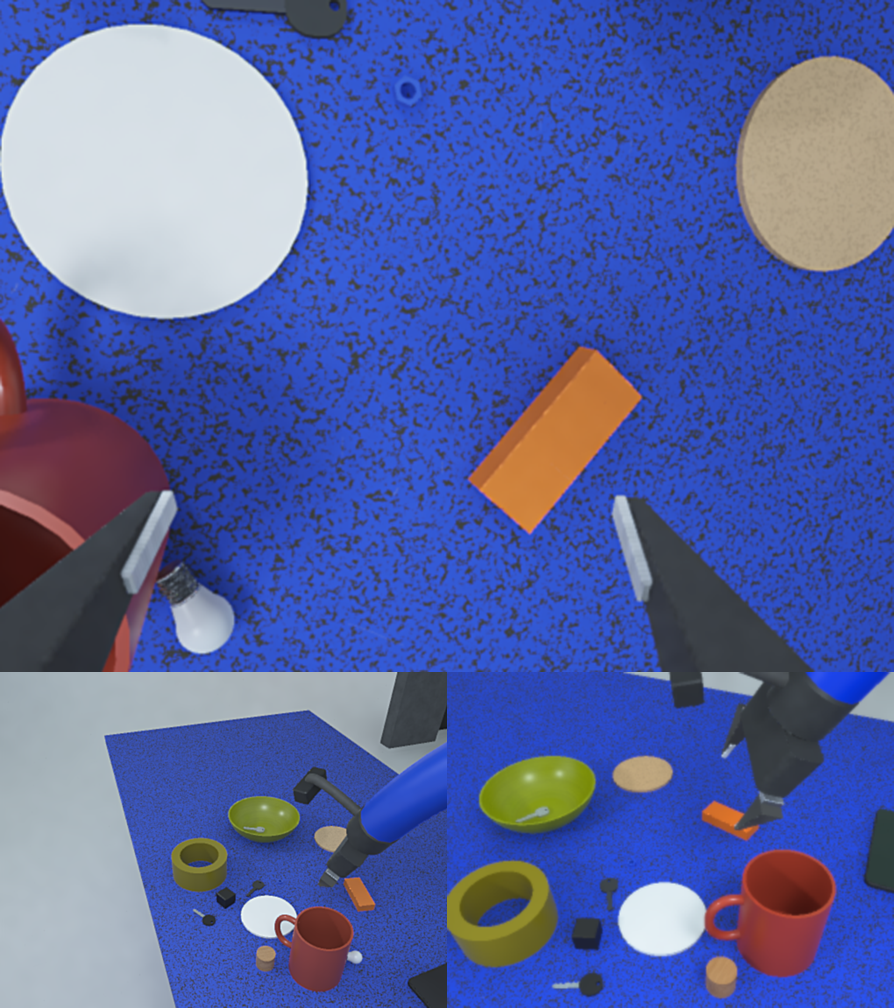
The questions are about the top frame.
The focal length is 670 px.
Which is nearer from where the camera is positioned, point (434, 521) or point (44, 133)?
point (44, 133)

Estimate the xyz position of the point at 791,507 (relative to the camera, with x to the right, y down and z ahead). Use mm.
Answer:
(167, 83, 329)

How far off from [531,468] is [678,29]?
19.4cm

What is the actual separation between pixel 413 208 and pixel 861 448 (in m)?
0.254

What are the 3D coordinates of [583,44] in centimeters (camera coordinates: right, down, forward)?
(5.5, -11.8, 27.7)

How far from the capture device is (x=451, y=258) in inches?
10.58

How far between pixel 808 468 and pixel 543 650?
156mm

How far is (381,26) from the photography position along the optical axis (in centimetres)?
25.3

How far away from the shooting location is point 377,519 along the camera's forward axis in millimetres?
269

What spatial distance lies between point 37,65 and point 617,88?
217 millimetres

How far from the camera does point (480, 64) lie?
265 mm

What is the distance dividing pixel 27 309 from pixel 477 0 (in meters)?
0.199

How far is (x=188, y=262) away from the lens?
0.776 ft

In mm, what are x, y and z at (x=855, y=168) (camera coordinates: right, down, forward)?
(188, -77, 317)

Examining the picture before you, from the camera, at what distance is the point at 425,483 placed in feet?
0.898

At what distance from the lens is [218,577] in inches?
9.95

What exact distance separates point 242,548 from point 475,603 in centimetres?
10.0

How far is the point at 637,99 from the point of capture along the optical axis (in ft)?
0.940

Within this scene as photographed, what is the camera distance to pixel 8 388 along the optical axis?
20.3 centimetres
